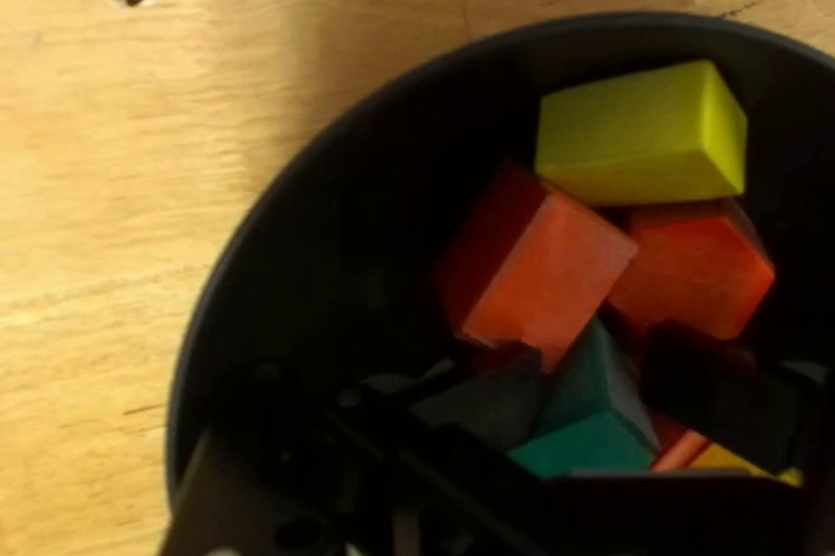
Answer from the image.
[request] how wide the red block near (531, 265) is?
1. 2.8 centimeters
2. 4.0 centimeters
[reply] 2. 4.0 centimeters
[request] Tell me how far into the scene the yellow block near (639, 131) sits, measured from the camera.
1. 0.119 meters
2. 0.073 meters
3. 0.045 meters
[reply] 1. 0.119 meters
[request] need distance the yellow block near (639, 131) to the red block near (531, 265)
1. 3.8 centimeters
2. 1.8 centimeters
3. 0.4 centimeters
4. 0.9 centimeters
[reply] 1. 3.8 centimeters
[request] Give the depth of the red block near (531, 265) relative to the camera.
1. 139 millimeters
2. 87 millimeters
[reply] 1. 139 millimeters
